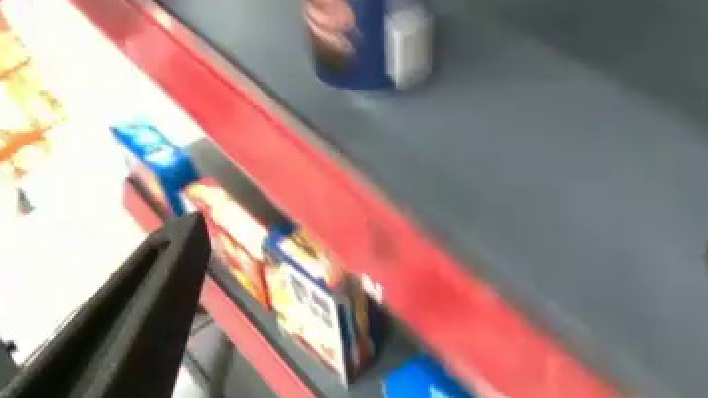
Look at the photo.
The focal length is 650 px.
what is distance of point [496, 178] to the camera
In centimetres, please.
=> Roughly 29.0 centimetres from the viewpoint.
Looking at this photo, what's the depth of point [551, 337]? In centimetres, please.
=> Approximately 23.5 centimetres.
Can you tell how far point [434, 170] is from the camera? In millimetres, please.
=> Maybe 297 millimetres.
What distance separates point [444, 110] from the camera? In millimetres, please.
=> Point [444, 110] sits about 324 millimetres away.
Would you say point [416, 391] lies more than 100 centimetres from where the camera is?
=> No
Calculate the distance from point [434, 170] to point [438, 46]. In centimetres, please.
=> approx 9.4 centimetres
